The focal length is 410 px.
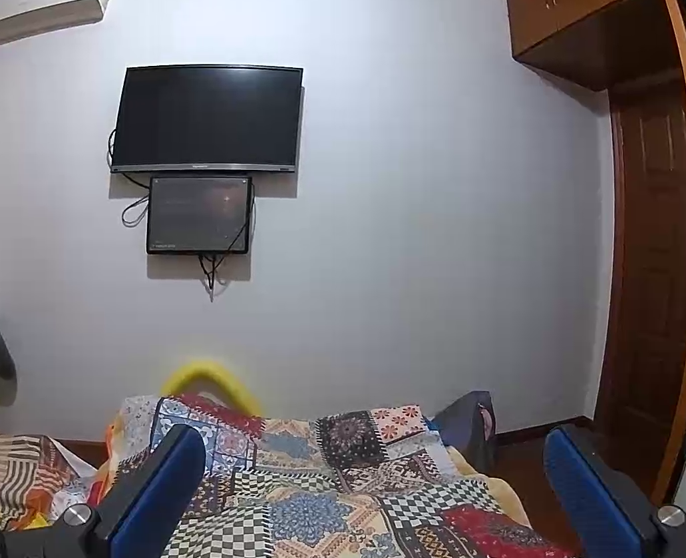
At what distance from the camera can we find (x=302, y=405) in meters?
1.65

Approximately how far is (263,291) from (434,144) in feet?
3.18

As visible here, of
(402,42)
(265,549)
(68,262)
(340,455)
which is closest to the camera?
(265,549)

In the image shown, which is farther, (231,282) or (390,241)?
(390,241)

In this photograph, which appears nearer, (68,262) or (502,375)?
(68,262)

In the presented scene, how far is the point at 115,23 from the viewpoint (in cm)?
135.1

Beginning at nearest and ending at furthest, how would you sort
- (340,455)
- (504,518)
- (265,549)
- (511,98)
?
(265,549)
(504,518)
(340,455)
(511,98)

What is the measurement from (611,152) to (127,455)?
2552mm

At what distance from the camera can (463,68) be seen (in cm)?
173.5

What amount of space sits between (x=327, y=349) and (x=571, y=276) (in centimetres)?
136.0

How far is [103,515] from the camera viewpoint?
69mm

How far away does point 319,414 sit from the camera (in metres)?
1.67

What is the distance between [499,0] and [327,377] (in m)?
2.16

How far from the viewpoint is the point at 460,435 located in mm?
1554

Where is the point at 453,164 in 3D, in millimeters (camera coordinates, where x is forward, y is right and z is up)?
(1751, 488, 521)

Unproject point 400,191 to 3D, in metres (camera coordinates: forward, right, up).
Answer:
(1.699, 0.238, 0.373)

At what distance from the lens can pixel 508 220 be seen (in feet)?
6.02

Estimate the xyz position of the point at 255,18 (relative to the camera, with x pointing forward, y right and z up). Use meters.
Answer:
(1.504, -0.400, 1.144)

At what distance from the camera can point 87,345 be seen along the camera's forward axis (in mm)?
1425

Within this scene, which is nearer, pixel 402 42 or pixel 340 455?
pixel 340 455

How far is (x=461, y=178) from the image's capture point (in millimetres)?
1764

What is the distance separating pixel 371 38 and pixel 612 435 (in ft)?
7.88

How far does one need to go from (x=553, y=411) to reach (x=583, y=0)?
212.5cm
